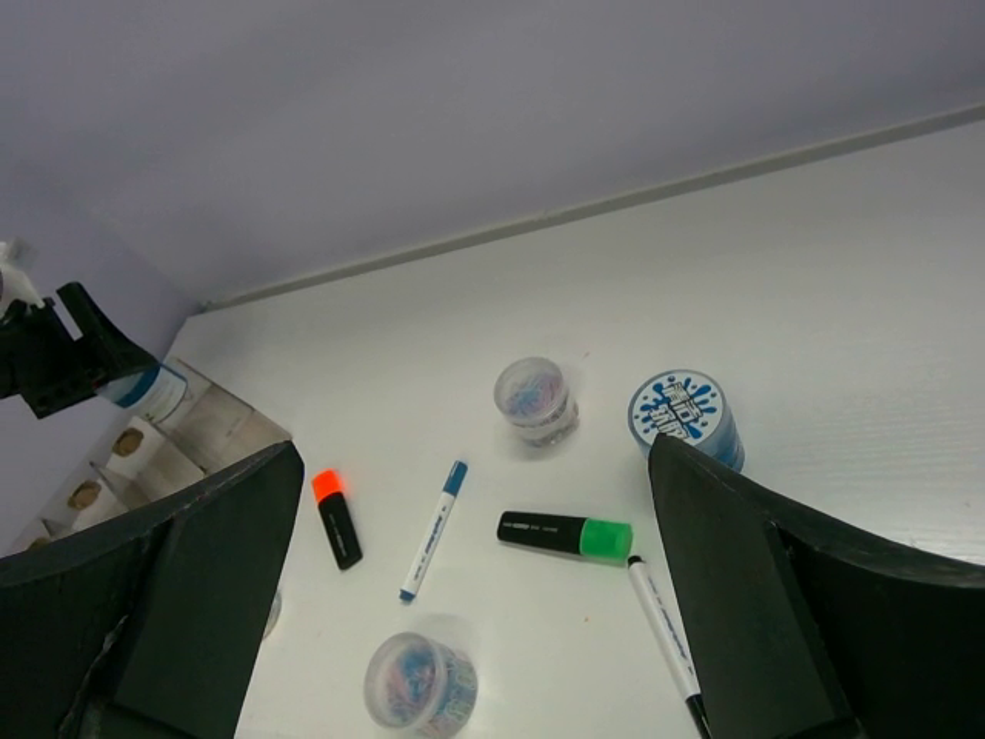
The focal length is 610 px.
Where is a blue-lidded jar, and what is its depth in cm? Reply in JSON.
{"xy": [687, 416], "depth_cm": 38.3}
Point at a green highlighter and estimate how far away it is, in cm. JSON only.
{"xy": [564, 536], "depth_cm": 43.6}
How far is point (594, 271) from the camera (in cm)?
59.7
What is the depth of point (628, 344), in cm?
52.7
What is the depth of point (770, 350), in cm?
46.1
